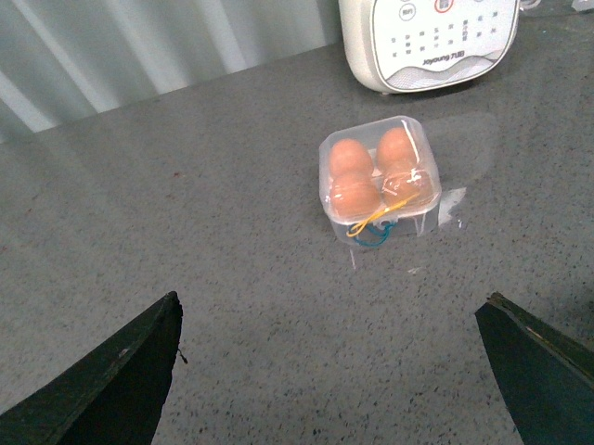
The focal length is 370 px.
Prompt: With the gripper opened to 0.7 inches, will the smooth orange-brown egg near [349, 155] fit between the fingers? Return a boolean.
Response: False

Prompt: What's the z-distance of the smooth orange-brown egg near [349, 155] from the camera?
Response: 13 inches.

